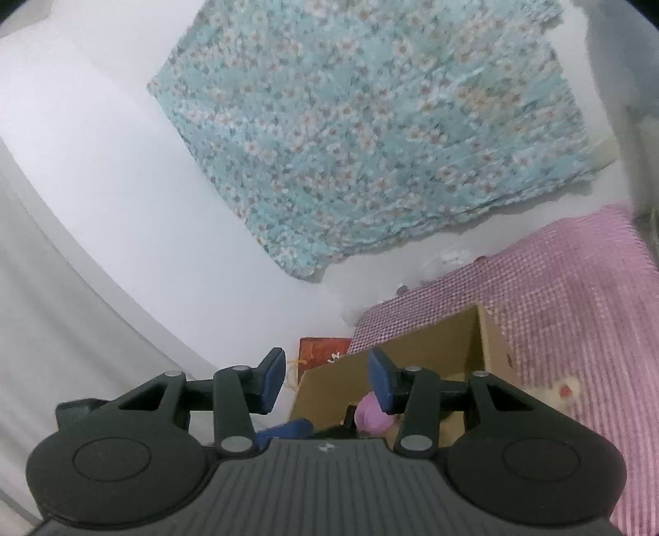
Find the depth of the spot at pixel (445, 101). Its depth is about 69.1 cm.
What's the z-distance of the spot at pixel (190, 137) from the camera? I'd estimate 100.5 cm.
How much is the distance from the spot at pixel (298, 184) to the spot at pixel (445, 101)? 55.4 cm
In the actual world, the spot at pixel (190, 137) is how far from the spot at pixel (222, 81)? approx 27.7 cm
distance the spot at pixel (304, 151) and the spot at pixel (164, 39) My estimate is 72.4 cm.
